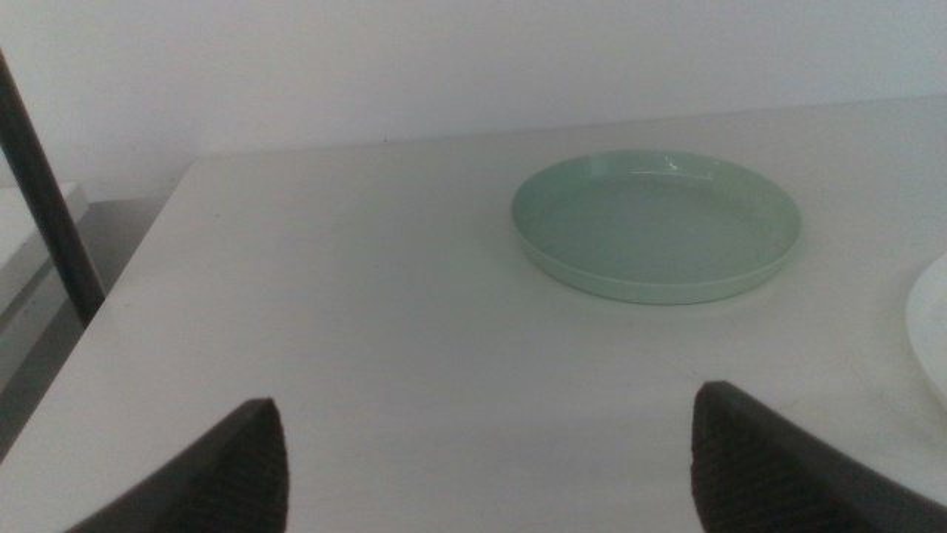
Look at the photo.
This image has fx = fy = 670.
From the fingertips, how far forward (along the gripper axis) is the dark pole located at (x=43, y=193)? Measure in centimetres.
Looks like 28.6 cm.

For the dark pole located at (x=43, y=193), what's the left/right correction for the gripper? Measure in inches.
10.0 in left, approximately.

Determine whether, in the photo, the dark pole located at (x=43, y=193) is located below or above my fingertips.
In the photo, the dark pole located at (x=43, y=193) is above the fingertips.

